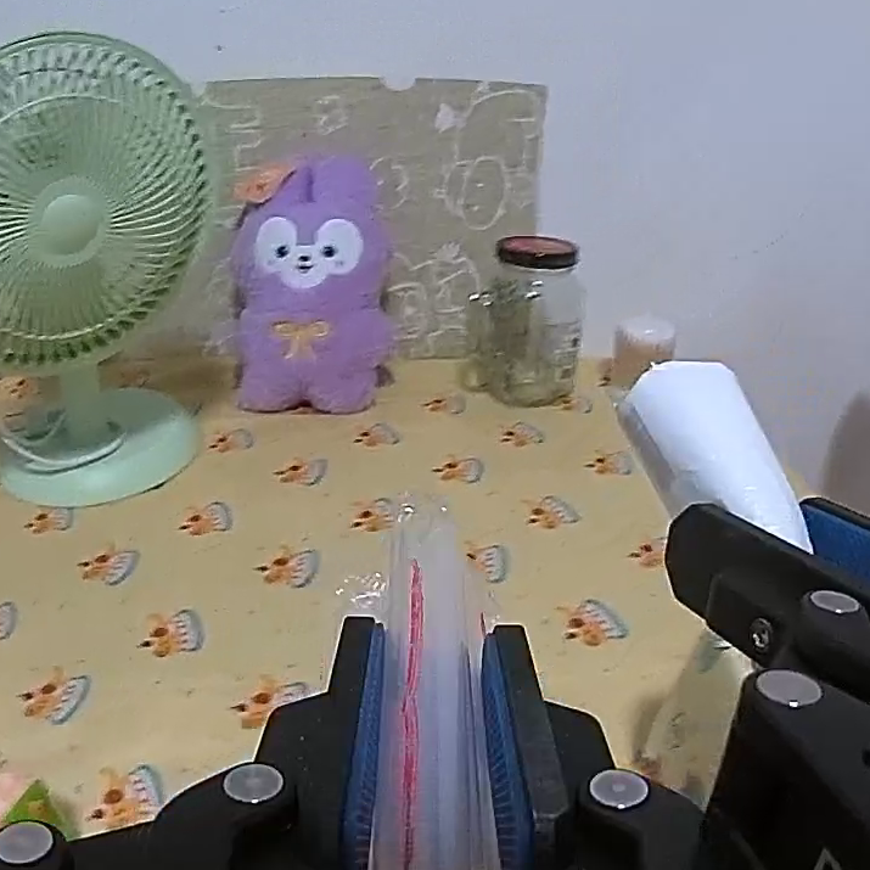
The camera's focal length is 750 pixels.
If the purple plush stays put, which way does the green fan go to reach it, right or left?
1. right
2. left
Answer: 1.
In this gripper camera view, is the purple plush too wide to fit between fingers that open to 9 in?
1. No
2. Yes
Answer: 1.
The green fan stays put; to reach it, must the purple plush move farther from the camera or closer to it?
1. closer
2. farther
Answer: 1.
